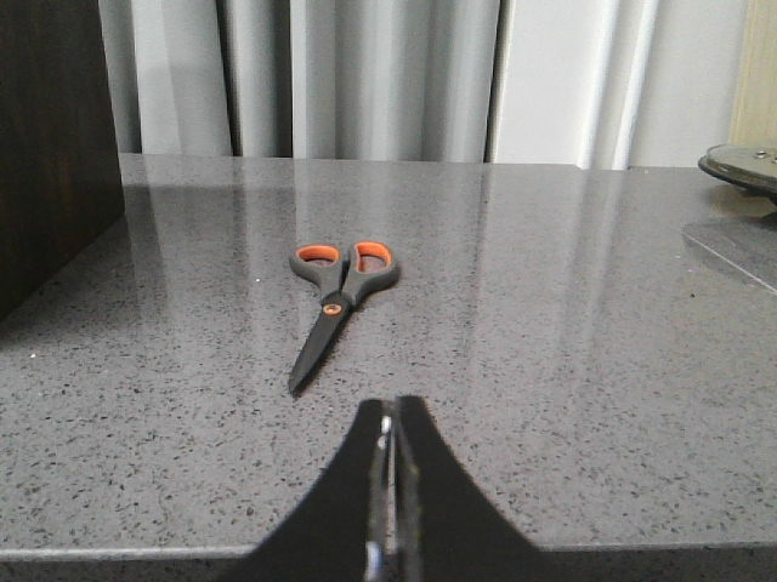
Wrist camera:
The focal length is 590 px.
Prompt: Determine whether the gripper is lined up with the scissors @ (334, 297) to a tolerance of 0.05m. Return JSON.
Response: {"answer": false}

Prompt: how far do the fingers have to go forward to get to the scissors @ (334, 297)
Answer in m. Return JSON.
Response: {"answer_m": 0.248}

